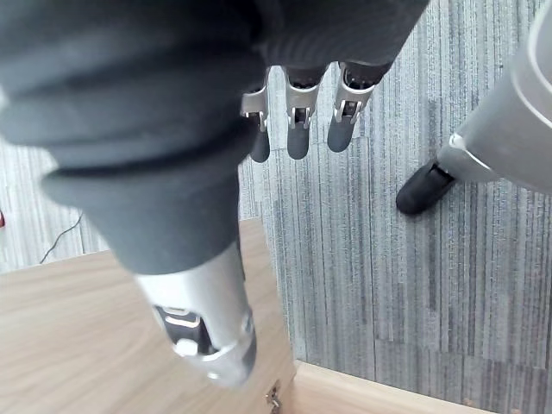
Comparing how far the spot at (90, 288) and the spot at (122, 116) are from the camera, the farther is the spot at (90, 288).
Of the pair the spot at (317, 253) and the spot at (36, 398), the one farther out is the spot at (317, 253).
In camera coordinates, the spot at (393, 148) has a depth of 22.2 in.
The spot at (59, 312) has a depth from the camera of 11.2 in.
